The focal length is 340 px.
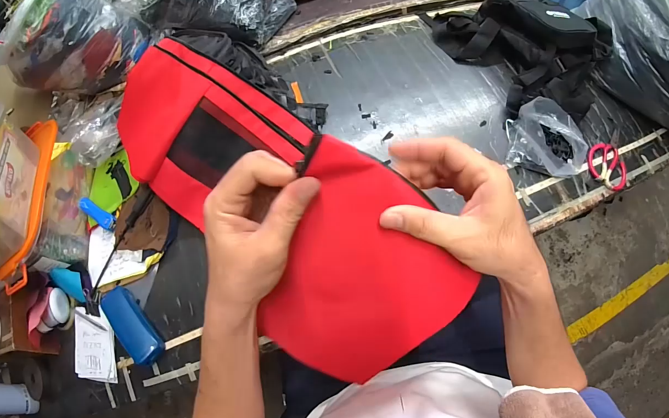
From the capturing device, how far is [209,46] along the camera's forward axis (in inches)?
21.28

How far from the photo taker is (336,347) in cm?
37.1

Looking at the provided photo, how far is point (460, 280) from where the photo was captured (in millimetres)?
284

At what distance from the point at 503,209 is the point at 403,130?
388mm

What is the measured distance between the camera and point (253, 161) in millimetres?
247

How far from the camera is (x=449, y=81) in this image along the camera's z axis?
63.5 centimetres

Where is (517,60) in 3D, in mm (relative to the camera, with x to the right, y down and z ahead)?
(381, -342, 604)

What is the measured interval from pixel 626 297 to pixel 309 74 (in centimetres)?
151.7

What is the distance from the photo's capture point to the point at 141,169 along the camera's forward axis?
51.5 centimetres

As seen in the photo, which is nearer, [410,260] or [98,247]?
[410,260]

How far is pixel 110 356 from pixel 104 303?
0.108 metres

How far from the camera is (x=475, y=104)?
602 millimetres

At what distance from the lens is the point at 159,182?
0.522 m

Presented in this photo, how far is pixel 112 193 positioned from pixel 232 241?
1.859 feet

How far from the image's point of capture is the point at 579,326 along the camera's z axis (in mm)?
1010

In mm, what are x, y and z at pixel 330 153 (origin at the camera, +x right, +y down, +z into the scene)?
(-4, -40, 239)

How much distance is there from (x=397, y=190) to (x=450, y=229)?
51 millimetres

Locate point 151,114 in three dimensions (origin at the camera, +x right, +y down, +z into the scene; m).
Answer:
(-0.316, -0.170, 0.500)

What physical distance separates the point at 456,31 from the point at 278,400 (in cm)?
83.6
